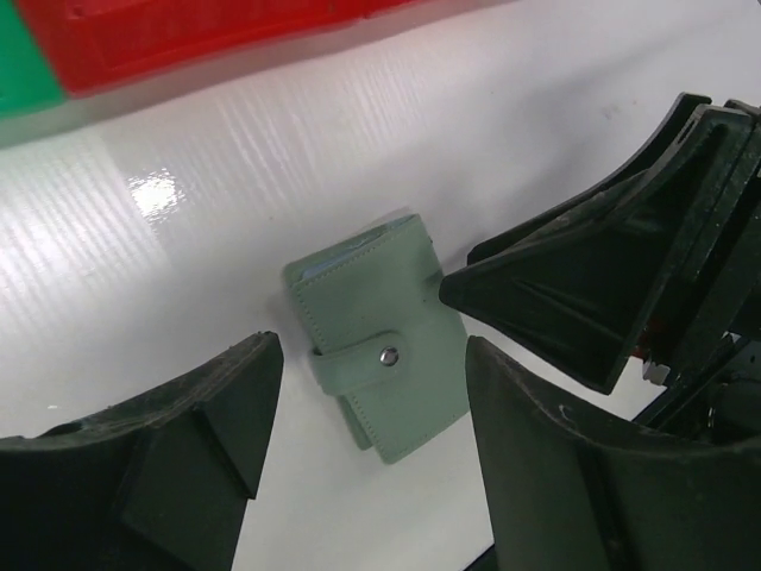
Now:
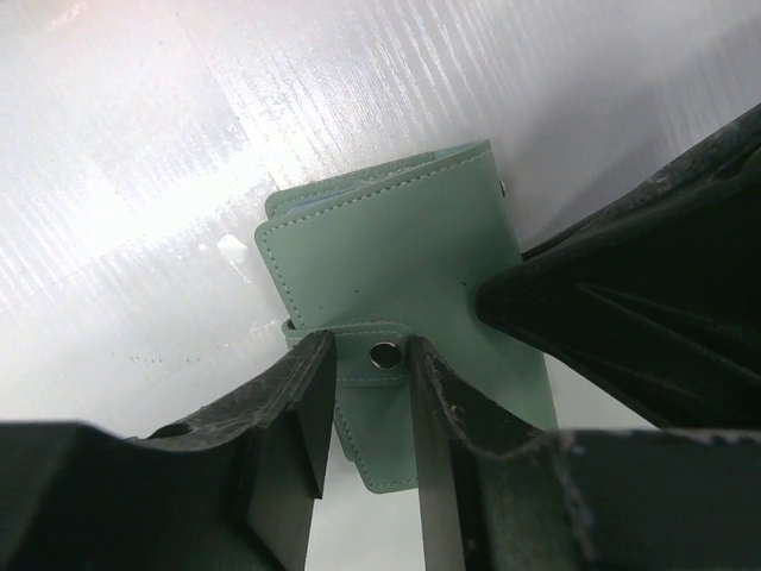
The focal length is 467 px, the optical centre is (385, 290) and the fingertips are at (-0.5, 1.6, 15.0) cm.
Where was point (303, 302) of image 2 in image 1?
[328, 334]
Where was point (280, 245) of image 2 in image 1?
[309, 296]
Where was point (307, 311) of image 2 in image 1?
[331, 340]
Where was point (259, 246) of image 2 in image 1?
[293, 301]
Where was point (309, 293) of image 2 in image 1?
[332, 326]
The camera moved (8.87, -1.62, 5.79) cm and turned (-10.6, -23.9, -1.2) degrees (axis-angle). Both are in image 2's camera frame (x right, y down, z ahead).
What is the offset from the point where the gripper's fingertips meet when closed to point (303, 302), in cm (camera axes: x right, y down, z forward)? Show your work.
In image 1: (328, 334)
Lens distortion: small
Without the rotation = (328, 334) rotated by (10.6, 23.9, 1.2) degrees = (528, 247)
Parallax in x = 528 - 303 = 225 px
Pixels from centre = 528 - 385 = 143 px
Depth = (focal length * move right - pixels from centre * move ahead) / parallax = (467 * 8.87 - 143 * 5.79) / 225 = (4142.29 - 827.97) / 225 = 3314.32 / 225 = 14.7 cm
Right of the camera = (x - centre x) * depth / focal length = (303 - 385) * 14.7 / 467 = -2.6 cm
Down from the camera = (y - centre y) * depth / focal length = (302 - 290) * 14.7 / 467 = 0.4 cm
From the fingertips = (right, down, depth) - fingertips = (-2.6, 0.4, 14.7) - (-0.5, 1.6, 15.0) = (-2.1, -1.2, -0.3) cm
Is that point where the fingertips would close? maybe
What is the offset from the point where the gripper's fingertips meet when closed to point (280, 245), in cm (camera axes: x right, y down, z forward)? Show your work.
In image 1: (309, 296)
Lens distortion: small
Without the rotation = (309, 296) rotated by (10.6, 23.9, 1.2) degrees = (509, 207)
Parallax in x = 509 - 280 = 229 px
Pixels from centre = 509 - 385 = 124 px
Depth = (focal length * move right - pixels from centre * move ahead) / parallax = (467 * 8.87 - 124 * 5.79) / 229 = (4142.29 - 717.96) / 229 = 3424.33 / 229 = 15.0 cm
Right of the camera = (x - centre x) * depth / focal length = (280 - 385) * 15.0 / 467 = -3.4 cm
Down from the camera = (y - centre y) * depth / focal length = (245 - 290) * 15.0 / 467 = -1.4 cm
From the fingertips = (right, down, depth) - fingertips = (-3.4, -1.4, 15.0) - (-0.5, 1.6, 15.0) = (-2.9, -3.0, 0.0) cm
Is that point where the fingertips would close? no
